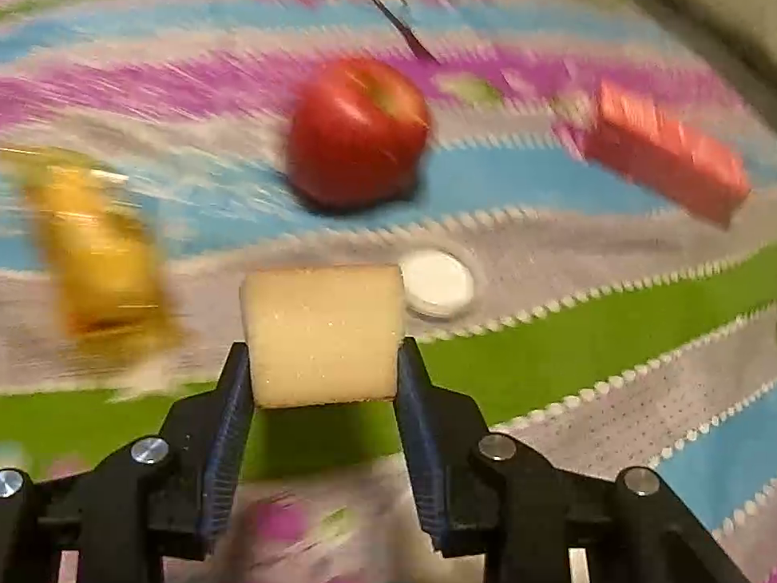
- Towing the red apple located at (358, 132) and the pale yellow sponge block located at (323, 335) away from the lens together, is the red apple located at (358, 132) the trailing one?
- no
- If the pale yellow sponge block located at (323, 335) and the red apple located at (358, 132) were each laid flat in a case, which would need the longer case, the pale yellow sponge block located at (323, 335) or the red apple located at (358, 132)?
- the red apple
- Would a sleeve tailored to the pale yellow sponge block located at (323, 335) be too loose on the red apple located at (358, 132)?
- no
